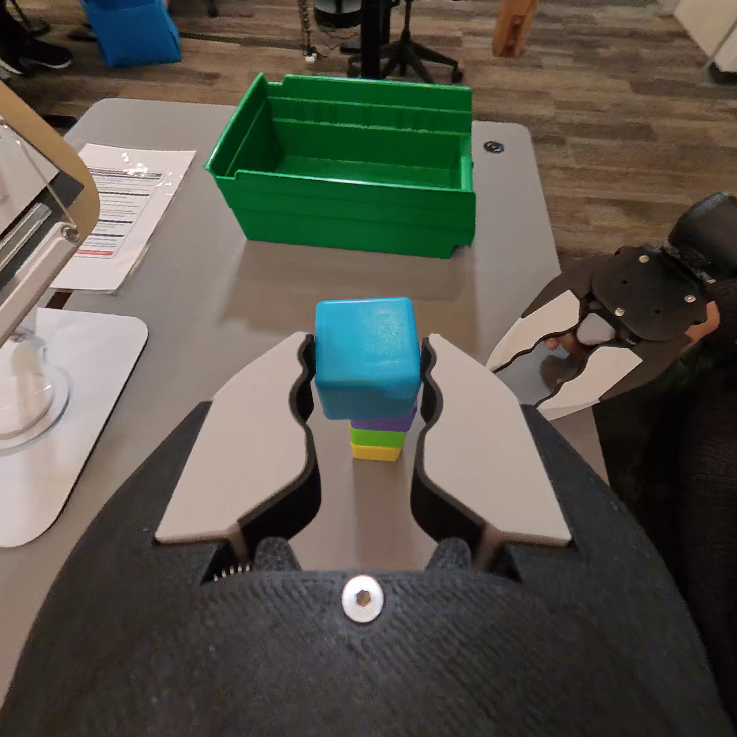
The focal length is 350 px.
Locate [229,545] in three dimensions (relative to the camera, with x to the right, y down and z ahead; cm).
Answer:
(-2.5, 3.2, 6.2)

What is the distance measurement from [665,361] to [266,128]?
538 millimetres

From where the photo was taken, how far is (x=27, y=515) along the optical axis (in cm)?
28.8

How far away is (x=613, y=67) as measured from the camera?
2202 millimetres

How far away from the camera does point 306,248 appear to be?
443mm

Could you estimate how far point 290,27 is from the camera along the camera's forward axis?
2436 mm

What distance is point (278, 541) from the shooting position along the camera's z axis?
2.40 inches

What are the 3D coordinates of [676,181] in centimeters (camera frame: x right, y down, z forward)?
(148.3, -90.4, 165.8)

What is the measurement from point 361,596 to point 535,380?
351 millimetres

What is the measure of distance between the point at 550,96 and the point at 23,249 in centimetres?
268.3

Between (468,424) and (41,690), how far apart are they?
8.3 cm

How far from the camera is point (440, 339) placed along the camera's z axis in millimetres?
120

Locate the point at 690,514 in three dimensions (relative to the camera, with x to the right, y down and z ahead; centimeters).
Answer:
(27.3, 12.3, 29.5)

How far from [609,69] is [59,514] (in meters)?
3.303

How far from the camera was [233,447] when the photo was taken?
0.259 feet

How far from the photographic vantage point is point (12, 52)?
1.983 meters

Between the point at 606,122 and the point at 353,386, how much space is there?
2587 millimetres

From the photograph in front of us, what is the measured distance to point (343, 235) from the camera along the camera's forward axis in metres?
0.418
